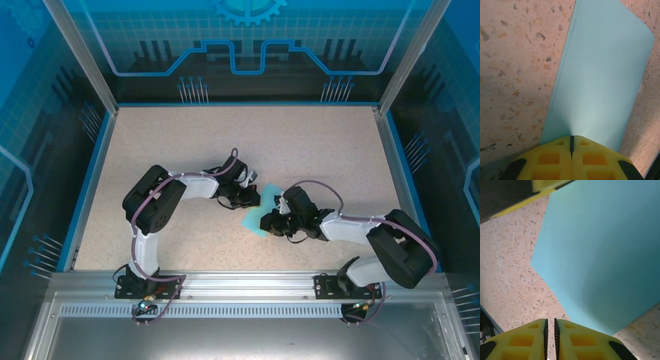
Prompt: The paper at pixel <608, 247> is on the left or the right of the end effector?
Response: right

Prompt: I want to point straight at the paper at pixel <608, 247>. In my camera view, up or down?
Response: up

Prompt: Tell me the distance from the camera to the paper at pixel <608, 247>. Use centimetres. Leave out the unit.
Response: 8.4

